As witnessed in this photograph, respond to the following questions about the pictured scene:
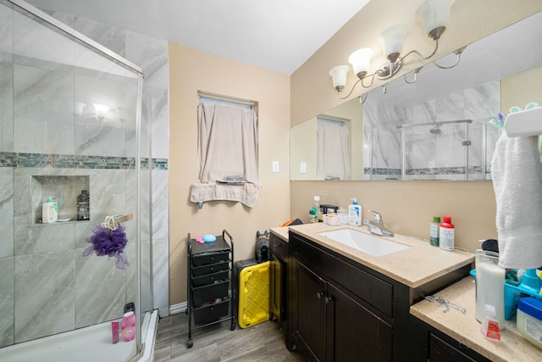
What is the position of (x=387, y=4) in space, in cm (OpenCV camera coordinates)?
(74, -112, 121)

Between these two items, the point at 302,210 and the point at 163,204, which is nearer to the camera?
the point at 163,204

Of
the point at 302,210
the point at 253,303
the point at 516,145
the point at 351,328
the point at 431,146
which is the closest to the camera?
the point at 516,145

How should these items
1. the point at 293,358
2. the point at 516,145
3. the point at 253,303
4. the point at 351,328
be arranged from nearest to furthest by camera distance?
the point at 516,145 < the point at 351,328 < the point at 293,358 < the point at 253,303

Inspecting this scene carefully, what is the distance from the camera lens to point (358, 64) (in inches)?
52.0

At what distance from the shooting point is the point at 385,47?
114 cm

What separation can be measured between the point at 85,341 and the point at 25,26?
7.00 feet

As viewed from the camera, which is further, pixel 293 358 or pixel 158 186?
pixel 158 186

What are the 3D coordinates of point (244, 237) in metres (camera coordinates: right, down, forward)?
(-0.28, 0.59, 1.99)

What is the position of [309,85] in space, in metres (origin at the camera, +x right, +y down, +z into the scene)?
(0.39, -0.97, 1.94)

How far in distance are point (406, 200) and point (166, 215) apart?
6.01 feet

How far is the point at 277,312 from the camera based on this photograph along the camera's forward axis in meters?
1.56

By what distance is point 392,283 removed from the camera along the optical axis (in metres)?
0.69

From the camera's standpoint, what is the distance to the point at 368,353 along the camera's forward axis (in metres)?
0.78

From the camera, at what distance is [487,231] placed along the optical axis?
2.78ft

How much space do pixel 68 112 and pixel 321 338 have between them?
2207 millimetres

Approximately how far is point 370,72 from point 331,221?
1.10m

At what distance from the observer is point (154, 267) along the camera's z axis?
1663mm

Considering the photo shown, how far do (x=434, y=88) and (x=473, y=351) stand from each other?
1114 millimetres

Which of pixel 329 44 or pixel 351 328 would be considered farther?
pixel 329 44

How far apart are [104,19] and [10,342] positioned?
92.5 inches

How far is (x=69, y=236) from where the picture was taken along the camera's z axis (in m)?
1.39

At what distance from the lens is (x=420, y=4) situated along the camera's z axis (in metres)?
1.05
